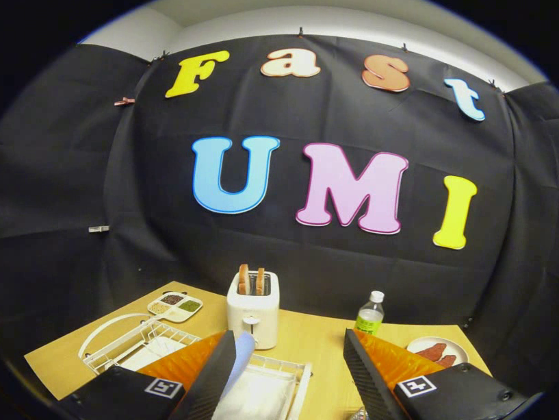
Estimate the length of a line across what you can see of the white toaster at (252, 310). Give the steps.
Actual span ≈ 11.0 cm
Edges: (227, 310), (278, 310)
Span in the image = 278 - 227 = 51 px
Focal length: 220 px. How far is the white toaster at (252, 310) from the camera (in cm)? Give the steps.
Distance = focal length × actual span / span in the image = 220 × 11.0 / 51 = 47.5 cm
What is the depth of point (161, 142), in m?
0.693
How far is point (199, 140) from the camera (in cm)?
67.7
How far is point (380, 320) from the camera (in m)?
0.455
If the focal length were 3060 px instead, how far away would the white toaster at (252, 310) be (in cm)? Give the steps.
Distance = focal length × actual span / span in the image = 3060 × 11.0 / 51 = 660.0 cm
